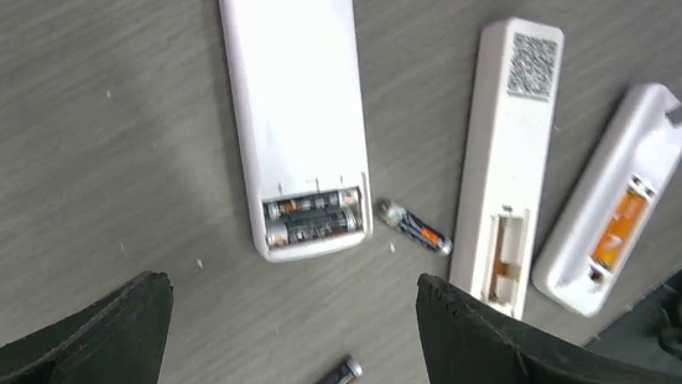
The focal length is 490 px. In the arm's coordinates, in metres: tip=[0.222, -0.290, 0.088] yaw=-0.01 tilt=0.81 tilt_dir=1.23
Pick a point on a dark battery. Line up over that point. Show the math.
Dark battery: at (343, 198)
Spot straight below the gripper: (242, 249)
Error right in the picture ≈ 0.043 m
Error up in the picture ≈ 0.022 m
Picture right, in the arm's axes = (cos(yaw), sin(yaw)) = (cos(-0.01), sin(-0.01)) = (1.000, -0.010)
Picture up, in the arm's axes = (-sin(yaw), cos(yaw)) = (0.010, 1.000)
Move = error right * picture right + error up * picture up = 0.043 * (1.000, -0.010) + 0.022 * (0.010, 1.000) = (0.043, 0.022) m
Goal = tip + move = (0.222, -0.290) + (0.043, 0.022) = (0.265, -0.268) m
Distance to move = sqrt(0.043^2 + 0.022^2) = 0.048 m
Already lined up (within 0.02 m)? 0.048 >= 0.02, so no
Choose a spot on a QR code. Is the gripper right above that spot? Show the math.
QR code: at (532, 66)
Spot straight below the gripper: (242, 249)
Error right in the picture ≈ 0.134 m
Error up in the picture ≈ 0.084 m
Picture right, in the arm's axes = (cos(yaw), sin(yaw)) = (cos(-0.01), sin(-0.01)) = (1.000, -0.010)
Picture up, in the arm's axes = (-sin(yaw), cos(yaw)) = (0.010, 1.000)
Move = error right * picture right + error up * picture up = 0.134 * (1.000, -0.010) + 0.084 * (0.010, 1.000) = (0.135, 0.083) m
Goal = tip + move = (0.222, -0.290) + (0.135, 0.083) = (0.357, -0.207) m
Distance to move = sqrt(0.135^2 + 0.083^2) = 0.158 m
Lined up (within 0.02 m)? 0.158 >= 0.02, so no
